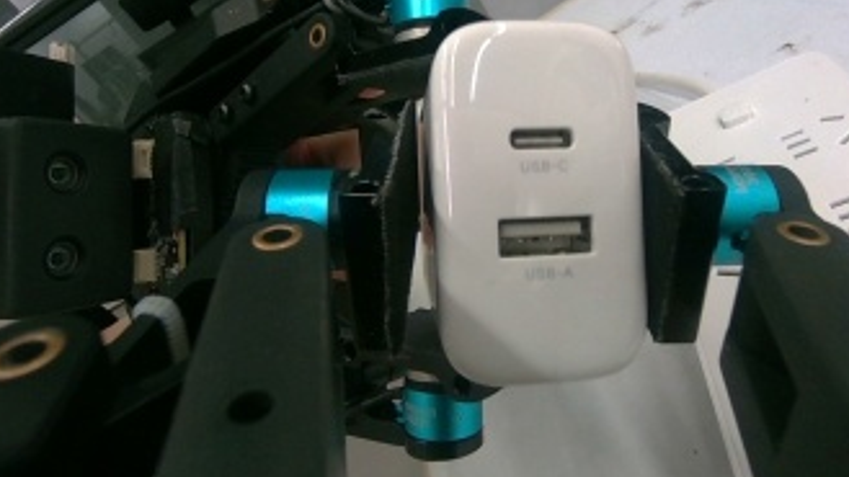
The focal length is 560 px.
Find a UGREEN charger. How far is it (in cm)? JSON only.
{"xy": [530, 130], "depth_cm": 9.2}
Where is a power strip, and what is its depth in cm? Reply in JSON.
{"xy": [796, 117], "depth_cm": 21.6}
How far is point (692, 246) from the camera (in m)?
0.085
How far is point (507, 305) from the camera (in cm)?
9.0
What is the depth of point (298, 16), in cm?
12.9
